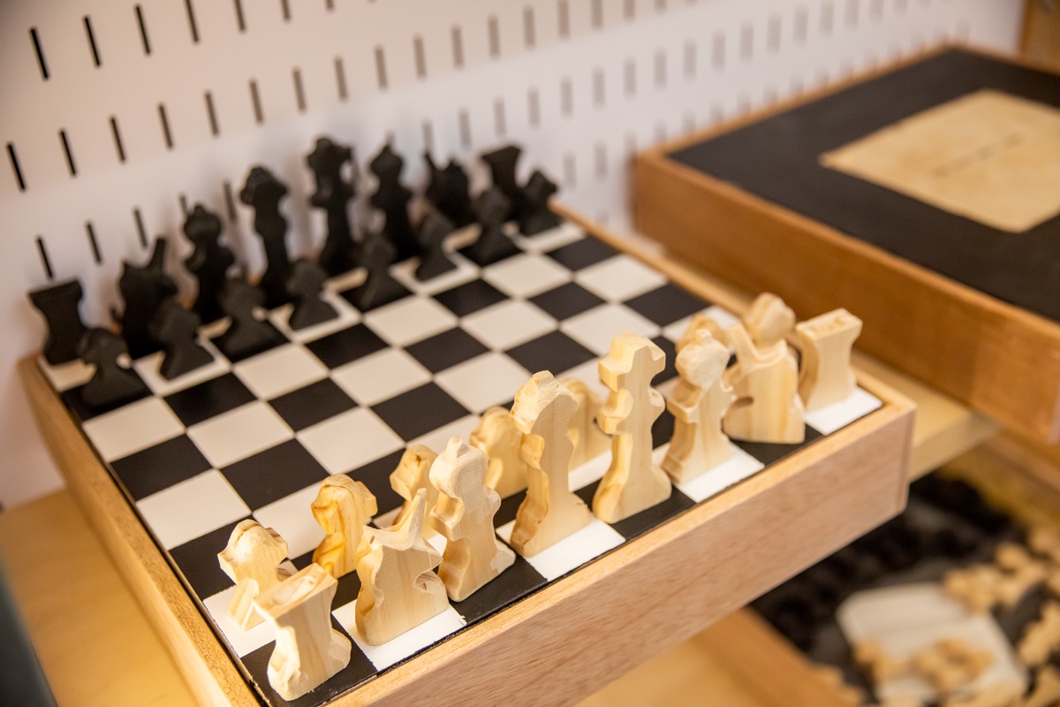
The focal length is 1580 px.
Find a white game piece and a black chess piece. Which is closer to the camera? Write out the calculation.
White game piece: pixel (545, 467), depth ≈ 60.4 cm
Black chess piece: pixel (269, 231), depth ≈ 77.5 cm
Comparison: 60.4 < 77.5
Closer to the camera: white game piece
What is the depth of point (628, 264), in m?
0.814
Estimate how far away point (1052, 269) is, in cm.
76.3
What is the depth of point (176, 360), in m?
0.737
